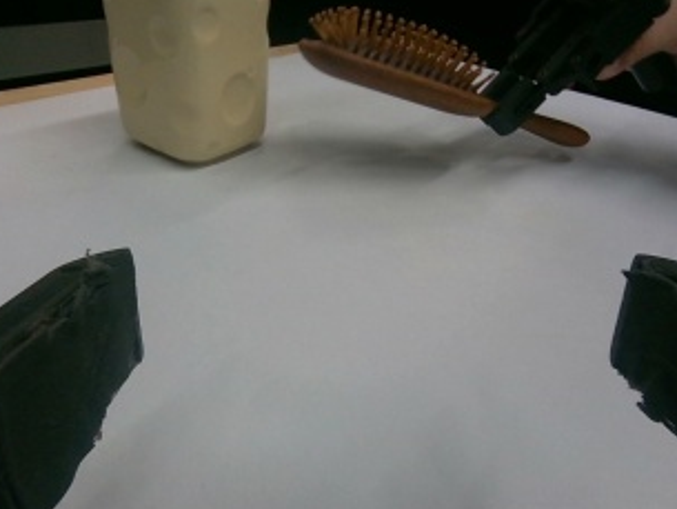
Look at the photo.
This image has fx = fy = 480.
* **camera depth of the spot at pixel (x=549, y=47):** 0.350 metres
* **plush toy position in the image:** Not in this picture
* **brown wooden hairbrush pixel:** (x=405, y=61)
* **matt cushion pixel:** Matt cushion not found
